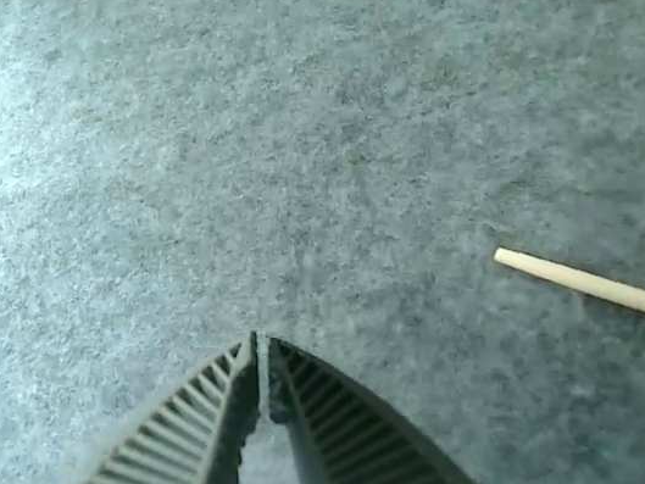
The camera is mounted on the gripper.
Input: How much more distant from the viewpoint is point column 200, row 14 than point column 121, row 448 in mm?
Output: 167 mm
Input: distance camera point column 138, row 139
[mm]
Output: 239 mm
Input: I need to know which of point column 64, row 113 and point column 552, row 270 is farther from the camera.
Output: point column 64, row 113
Input: Quick one: depth of point column 211, row 418 in mm?
Output: 98 mm
Input: Let me know the depth of point column 354, row 374. [mm]
Output: 173 mm
Input: Determine the distance from point column 138, row 139 to point column 121, row 448. [mm]
Output: 175 mm
Input: Now find how far point column 200, row 14 is from point column 64, row 113. [mm]
Output: 80 mm
